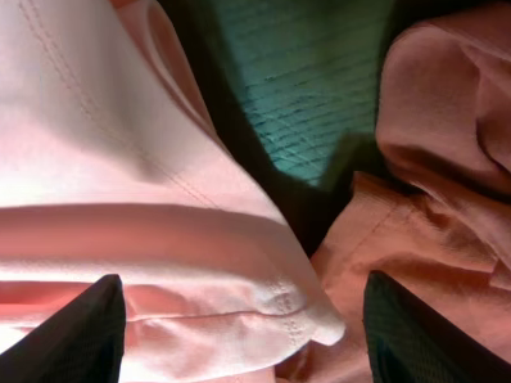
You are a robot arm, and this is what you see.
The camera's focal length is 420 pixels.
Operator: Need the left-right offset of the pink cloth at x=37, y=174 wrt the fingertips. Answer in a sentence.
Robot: The left/right gap between the gripper fingers and the pink cloth at x=37, y=174 measures 52 millimetres left.
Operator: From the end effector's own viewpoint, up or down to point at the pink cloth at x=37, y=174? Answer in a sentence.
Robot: To be aimed dead at the pink cloth at x=37, y=174, I should move in my camera view up.
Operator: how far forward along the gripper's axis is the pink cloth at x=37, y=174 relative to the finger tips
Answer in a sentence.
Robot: Measured along the approach axis, the fingertips are short of the pink cloth at x=37, y=174 by 23 millimetres.
